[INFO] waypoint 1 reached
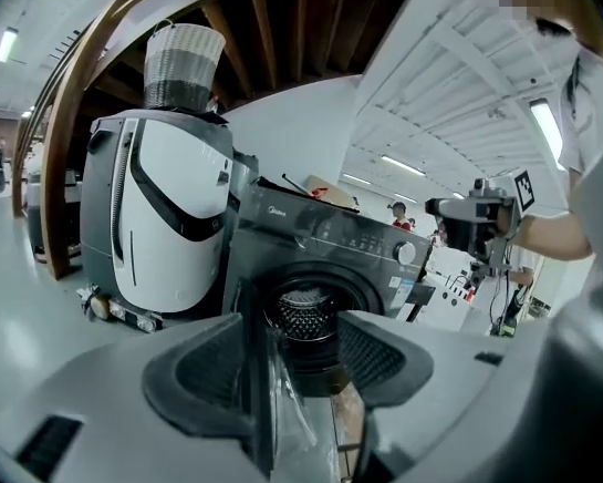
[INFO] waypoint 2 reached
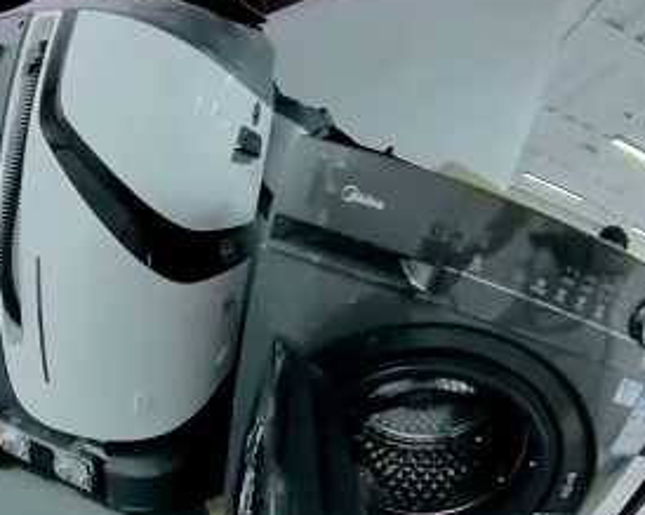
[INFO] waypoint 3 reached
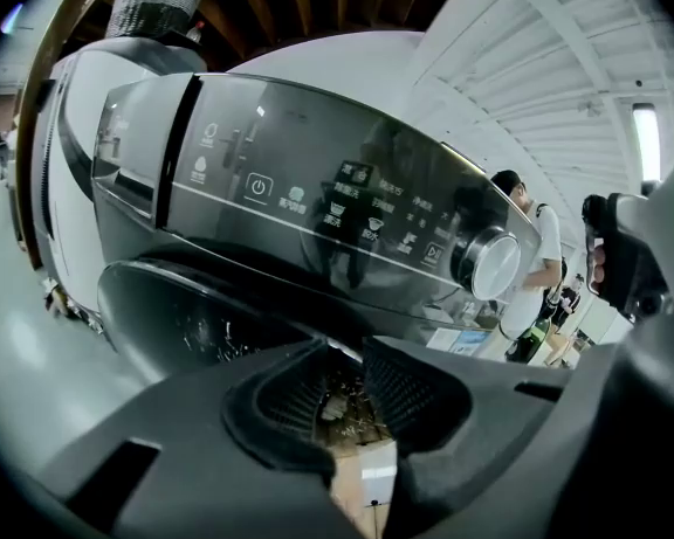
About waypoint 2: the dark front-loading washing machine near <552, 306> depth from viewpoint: 0.35m.
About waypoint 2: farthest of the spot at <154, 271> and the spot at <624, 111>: The spot at <624, 111>.
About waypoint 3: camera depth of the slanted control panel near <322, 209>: 0.12m.
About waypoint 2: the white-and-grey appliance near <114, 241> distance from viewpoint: 0.59m.
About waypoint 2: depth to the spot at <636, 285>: 0.33m.
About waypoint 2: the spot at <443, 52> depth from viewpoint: 1.69m.
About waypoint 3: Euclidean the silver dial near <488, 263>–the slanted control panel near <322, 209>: 0.14m.
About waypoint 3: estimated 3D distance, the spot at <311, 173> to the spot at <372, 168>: 0.04m.
